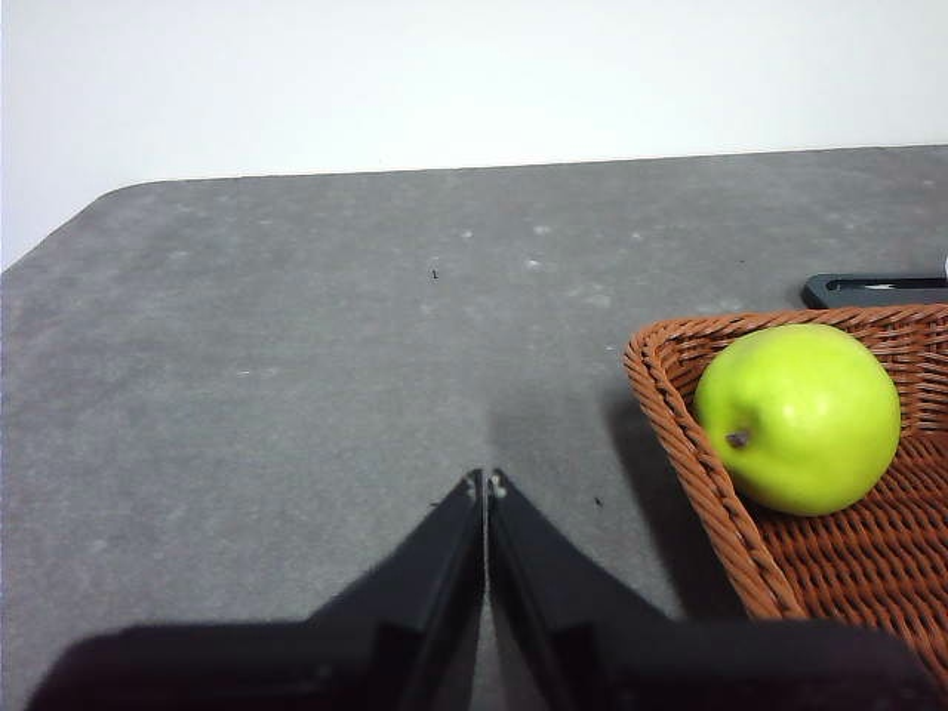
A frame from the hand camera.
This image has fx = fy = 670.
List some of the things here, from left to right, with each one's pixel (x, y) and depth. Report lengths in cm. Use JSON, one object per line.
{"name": "green apple", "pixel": [803, 419], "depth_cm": 23.4}
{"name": "brown wicker basket", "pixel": [882, 562], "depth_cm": 25.1}

